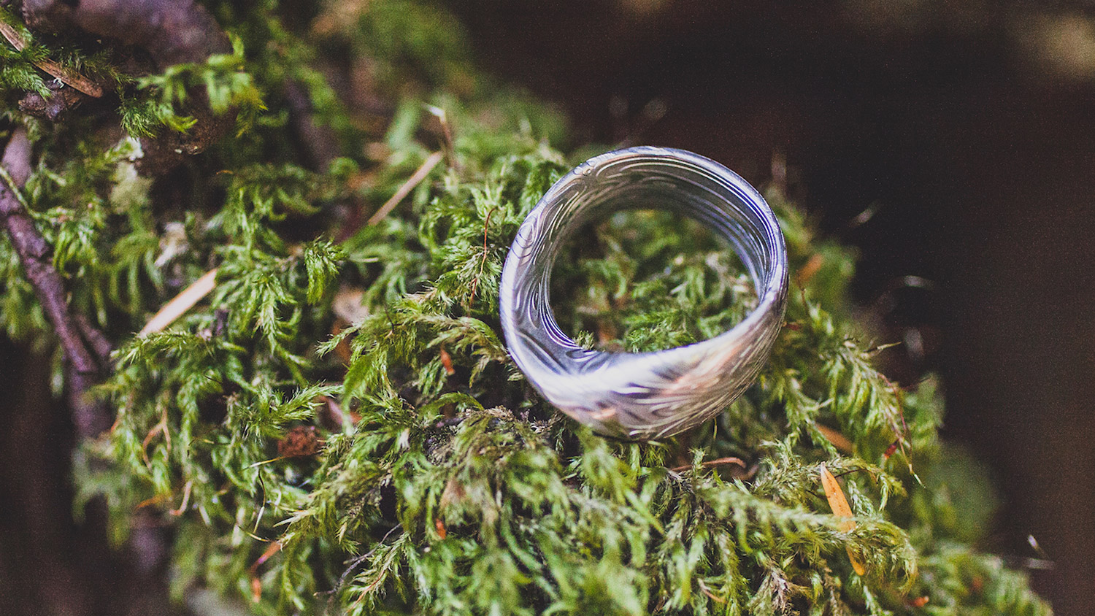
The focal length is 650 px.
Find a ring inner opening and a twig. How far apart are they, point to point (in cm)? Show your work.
Ring inner opening: pixel (648, 282), depth ≈ 5.3 cm
Twig: pixel (181, 303), depth ≈ 5.3 cm
Difference in the image plane ≈ 3.8 cm
Depth difference = 5.3 − 5.3 = 0.0 cm
Distance = √(difference in the image plane² + depth difference²) = √(3.8² + 0.0²) = 3.8 cm
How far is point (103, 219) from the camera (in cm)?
5.2
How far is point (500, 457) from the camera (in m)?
0.042
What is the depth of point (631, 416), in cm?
4.1
